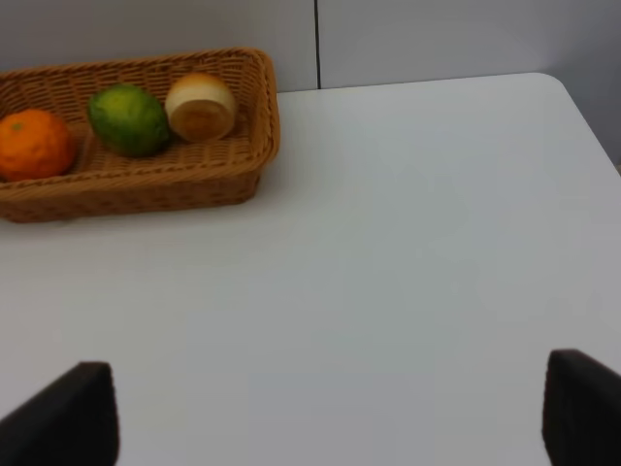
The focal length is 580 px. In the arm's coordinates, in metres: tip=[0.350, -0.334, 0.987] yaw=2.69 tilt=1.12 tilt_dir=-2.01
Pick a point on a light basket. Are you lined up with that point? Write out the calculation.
Light basket: at (147, 189)
Where the gripper would land if lowered straight down: below the image
Error right in the image ≈ -0.150 m
Error up in the image ≈ 0.313 m
Image right, in the arm's axes = (cos(yaw), sin(yaw)) = (cos(2.69), sin(2.69)) = (-0.900, 0.436)
Image up, in the arm's axes = (-sin(yaw), cos(yaw)) = (-0.436, -0.900)
Move = error right · image right + error up · image up = -0.150 · (-0.900, 0.436) + 0.313 · (-0.436, -0.900) = (-0.001, -0.347) m
Goal = tip + move = (0.350, -0.334) + (-0.001, -0.347) = (0.349, -0.681) m
Distance to move = √((-0.001)² + (-0.347)²) = 0.347 m
Lined up (within 0.02 m)? 0.347 ≥ 0.02, so no
